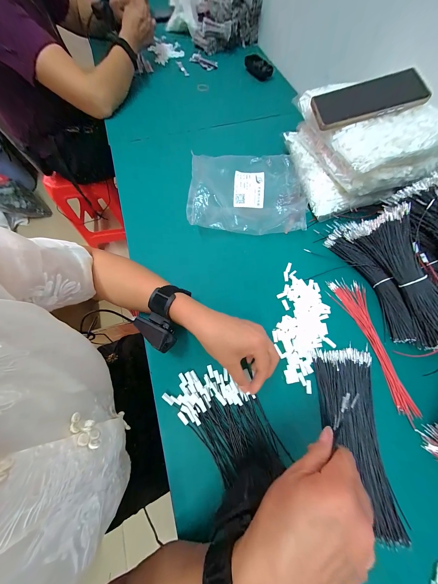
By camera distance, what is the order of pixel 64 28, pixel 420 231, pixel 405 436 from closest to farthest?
pixel 405 436 → pixel 420 231 → pixel 64 28

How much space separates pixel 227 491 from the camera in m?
0.241

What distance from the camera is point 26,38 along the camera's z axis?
47.0cm

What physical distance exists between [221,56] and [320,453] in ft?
3.786

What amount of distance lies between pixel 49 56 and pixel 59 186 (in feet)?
1.802

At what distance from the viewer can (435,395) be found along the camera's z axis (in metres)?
0.286

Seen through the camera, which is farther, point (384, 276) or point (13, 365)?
point (384, 276)

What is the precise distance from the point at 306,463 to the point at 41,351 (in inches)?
11.63

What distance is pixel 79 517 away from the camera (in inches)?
7.06

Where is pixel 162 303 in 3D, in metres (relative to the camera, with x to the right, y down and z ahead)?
(-0.078, 0.016, 0.260)

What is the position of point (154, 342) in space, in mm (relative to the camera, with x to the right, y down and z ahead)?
(-91, 71, 264)

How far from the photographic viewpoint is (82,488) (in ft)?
0.610

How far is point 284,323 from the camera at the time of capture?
1.069 ft

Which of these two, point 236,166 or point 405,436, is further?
point 236,166

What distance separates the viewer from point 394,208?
326 millimetres

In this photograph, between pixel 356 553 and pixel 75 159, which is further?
pixel 75 159

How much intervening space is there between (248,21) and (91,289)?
1213 mm

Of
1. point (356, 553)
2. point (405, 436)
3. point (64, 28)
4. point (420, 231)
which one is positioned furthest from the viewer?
point (64, 28)

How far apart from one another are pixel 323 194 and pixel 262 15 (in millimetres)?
937

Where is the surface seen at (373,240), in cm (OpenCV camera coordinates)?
(28.0, -9.3, 34.0)

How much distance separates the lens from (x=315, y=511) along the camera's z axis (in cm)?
14.9

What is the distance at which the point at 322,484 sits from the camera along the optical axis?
16.1cm

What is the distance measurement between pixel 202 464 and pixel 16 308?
29.1 cm
